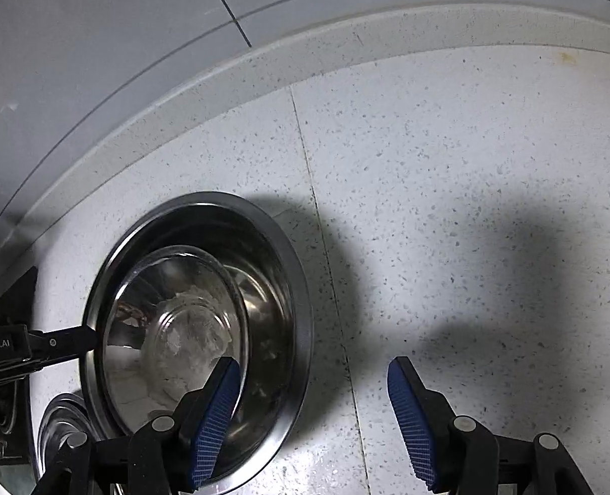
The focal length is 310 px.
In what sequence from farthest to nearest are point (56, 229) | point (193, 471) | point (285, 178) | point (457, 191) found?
point (56, 229) → point (285, 178) → point (457, 191) → point (193, 471)

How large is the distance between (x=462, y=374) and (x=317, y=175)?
0.557 ft

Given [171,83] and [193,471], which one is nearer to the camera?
[193,471]

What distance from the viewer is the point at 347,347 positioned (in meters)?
0.175

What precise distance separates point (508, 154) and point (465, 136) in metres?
0.036

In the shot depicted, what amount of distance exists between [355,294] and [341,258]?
0.086 ft

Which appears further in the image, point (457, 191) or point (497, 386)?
point (457, 191)

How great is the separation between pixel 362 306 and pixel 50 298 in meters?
0.380

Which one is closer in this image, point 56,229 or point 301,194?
point 301,194

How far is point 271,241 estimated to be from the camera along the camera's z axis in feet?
0.550

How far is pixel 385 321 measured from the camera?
0.571 ft

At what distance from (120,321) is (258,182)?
153mm

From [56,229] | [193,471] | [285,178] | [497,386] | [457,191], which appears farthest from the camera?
[56,229]

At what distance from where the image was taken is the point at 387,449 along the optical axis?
14.3cm

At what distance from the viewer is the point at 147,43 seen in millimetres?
220

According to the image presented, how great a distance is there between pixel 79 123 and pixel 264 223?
0.289 meters

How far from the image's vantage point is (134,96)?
267mm

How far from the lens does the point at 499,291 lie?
0.156 m

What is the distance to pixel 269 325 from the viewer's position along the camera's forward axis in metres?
0.182

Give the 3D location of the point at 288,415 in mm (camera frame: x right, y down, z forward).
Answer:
(-8, 77, 126)

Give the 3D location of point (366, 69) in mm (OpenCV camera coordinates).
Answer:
(59, -179, 265)

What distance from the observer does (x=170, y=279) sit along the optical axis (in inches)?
7.91

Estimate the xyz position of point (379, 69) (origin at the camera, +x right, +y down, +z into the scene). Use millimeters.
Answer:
(71, -177, 260)
